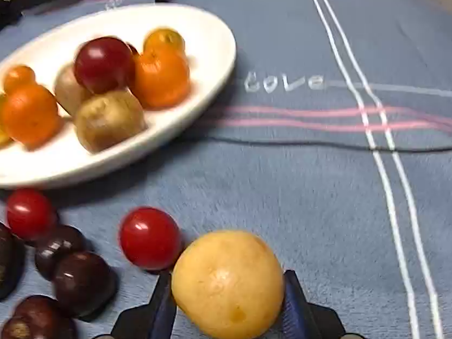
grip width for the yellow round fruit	0.038 m
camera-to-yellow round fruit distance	0.098 m
